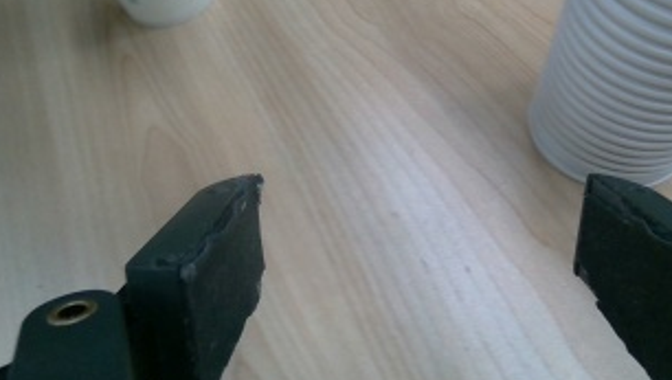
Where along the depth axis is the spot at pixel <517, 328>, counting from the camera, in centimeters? approximately 17.5 cm
